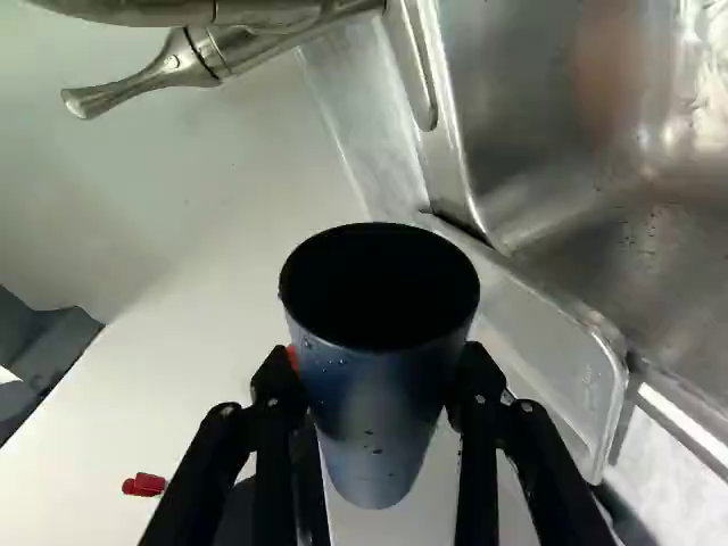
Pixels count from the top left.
| the spot at pixel (x=110, y=447) range from camera | 0.51 m |
| d(the spot at pixel (x=502, y=42), the spot at pixel (x=92, y=135)) | 0.43 m |
| the spot at pixel (x=663, y=393) depth | 0.16 m |
| the spot at pixel (x=76, y=440) minus the spot at pixel (x=435, y=224) depth | 0.11 m |
| lens-to-spot at pixel (x=92, y=135) distance | 0.30 m |
| the spot at pixel (x=110, y=447)–the spot at pixel (x=663, y=393) distance | 0.81 m |
| closer to viewer the spot at pixel (x=206, y=361) vs the spot at pixel (x=502, y=42) | the spot at pixel (x=502, y=42) |
| Euclidean distance the spot at pixel (x=435, y=224) to the spot at pixel (x=76, y=440) | 0.74 m |
